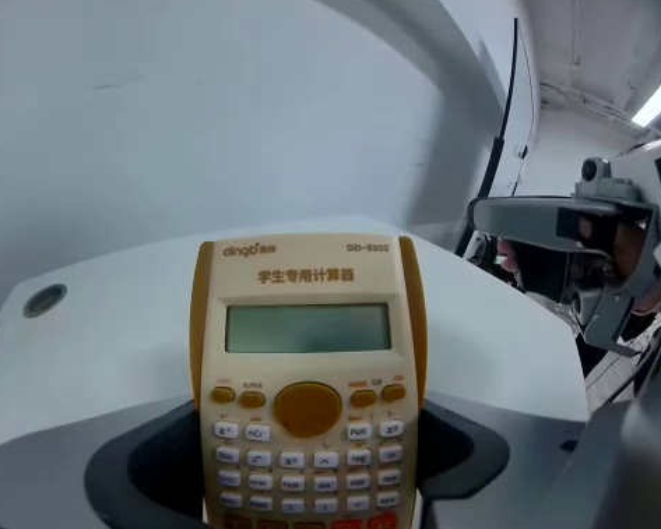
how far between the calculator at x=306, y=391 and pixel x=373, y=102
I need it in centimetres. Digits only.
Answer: 78.3
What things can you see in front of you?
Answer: I can see a cream and mustard calculator between my black gripper jaws, a white table with a round grommet, a pale wall, and another grey gripper device on the right with a hand at it.
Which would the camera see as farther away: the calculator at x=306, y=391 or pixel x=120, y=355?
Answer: pixel x=120, y=355
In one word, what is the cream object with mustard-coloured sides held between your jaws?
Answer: Calculator
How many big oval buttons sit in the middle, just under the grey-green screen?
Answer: Just one.
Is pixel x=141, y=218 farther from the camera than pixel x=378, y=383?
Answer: Yes.
